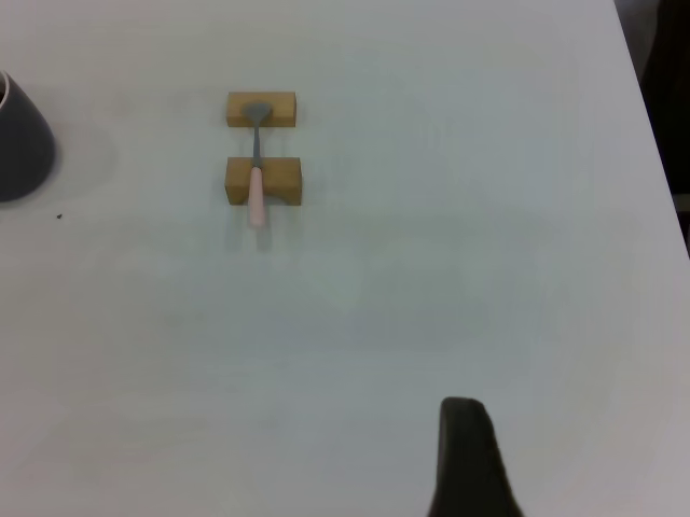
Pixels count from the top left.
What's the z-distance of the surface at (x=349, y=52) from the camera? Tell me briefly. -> Roughly 64.5 cm from the viewpoint.
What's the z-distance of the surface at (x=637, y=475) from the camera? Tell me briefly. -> Roughly 45.0 cm from the viewpoint.
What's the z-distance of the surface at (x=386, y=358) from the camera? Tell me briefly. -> Roughly 49.0 cm from the viewpoint.
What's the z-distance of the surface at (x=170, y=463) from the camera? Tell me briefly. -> Roughly 45.1 cm from the viewpoint.
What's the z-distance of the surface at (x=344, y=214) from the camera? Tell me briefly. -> Roughly 55.2 cm from the viewpoint.
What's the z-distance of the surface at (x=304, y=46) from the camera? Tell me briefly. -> Roughly 64.8 cm from the viewpoint.
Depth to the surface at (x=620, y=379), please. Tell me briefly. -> 48.3 cm or so.
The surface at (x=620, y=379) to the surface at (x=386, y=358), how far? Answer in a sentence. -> That's roughly 17.0 cm.
